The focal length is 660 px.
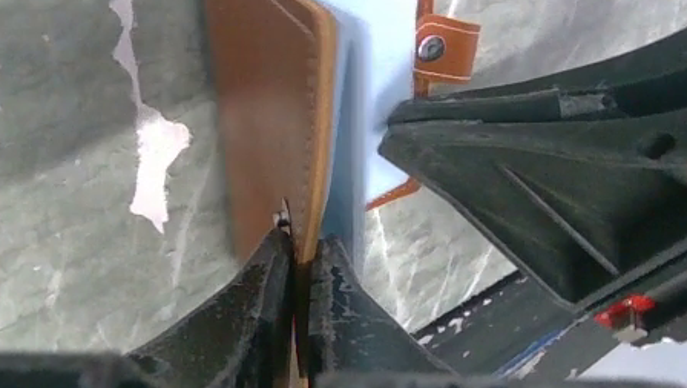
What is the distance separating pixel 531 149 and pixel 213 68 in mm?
91

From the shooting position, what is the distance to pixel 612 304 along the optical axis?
0.20 metres

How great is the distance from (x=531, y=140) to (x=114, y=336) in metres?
0.14

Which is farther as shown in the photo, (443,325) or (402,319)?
(443,325)

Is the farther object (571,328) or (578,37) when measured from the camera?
(571,328)

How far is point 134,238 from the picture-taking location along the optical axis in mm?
188

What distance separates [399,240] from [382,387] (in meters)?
0.23

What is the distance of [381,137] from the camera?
21.8 centimetres

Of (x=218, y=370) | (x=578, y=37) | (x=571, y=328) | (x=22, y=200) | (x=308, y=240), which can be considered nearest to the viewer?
(x=218, y=370)

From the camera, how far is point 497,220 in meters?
0.21

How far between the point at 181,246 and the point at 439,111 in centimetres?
8.9

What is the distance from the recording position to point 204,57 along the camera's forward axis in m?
0.18

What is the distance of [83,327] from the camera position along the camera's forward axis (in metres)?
0.19

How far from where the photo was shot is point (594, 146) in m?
0.18

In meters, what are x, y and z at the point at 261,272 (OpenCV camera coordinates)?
(-0.014, 0.013, 0.115)

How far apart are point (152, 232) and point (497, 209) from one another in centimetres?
10.6

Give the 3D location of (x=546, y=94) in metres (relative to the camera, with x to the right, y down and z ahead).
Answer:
(0.060, -0.030, 0.196)

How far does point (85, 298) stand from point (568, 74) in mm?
156

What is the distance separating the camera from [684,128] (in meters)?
0.17

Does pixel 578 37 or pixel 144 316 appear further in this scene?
pixel 578 37

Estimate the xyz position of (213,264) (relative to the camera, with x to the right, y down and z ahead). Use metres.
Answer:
(-0.041, 0.022, 0.212)

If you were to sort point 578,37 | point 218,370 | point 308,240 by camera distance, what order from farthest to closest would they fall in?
point 578,37 > point 308,240 > point 218,370

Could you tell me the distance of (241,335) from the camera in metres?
0.09
